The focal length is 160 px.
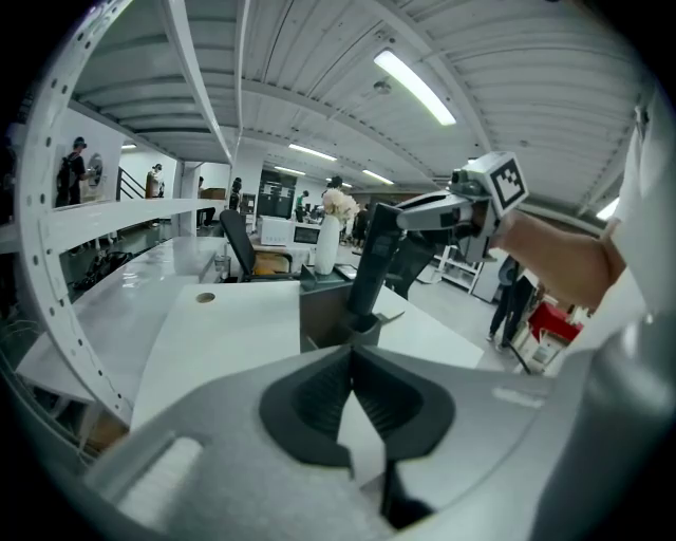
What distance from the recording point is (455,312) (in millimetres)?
2380

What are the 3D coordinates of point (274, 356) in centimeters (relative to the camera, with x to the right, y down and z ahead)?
(-14.5, 18.0, 28.2)

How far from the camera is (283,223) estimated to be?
1.43m

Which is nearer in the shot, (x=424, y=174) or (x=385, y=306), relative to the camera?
(x=385, y=306)

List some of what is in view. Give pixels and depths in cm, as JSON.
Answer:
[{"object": "holder", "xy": [323, 316], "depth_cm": 26.0}, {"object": "remote", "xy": [373, 264], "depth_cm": 24.3}]

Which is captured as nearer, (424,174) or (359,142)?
(359,142)

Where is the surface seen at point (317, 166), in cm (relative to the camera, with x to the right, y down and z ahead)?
(-95.3, -341.1, 478.7)

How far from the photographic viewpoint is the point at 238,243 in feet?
2.60

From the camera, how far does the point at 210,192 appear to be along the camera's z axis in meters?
1.14

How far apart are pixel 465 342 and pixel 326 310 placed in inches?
18.94

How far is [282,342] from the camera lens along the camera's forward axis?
0.32 metres

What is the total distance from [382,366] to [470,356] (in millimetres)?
494

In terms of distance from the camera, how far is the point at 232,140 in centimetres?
285.4

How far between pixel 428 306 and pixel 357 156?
13.938ft

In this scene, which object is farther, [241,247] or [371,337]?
[241,247]

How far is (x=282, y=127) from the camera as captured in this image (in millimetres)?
2809

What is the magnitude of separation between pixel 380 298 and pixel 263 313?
17.04 inches

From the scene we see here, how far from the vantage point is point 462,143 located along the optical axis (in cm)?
199.8
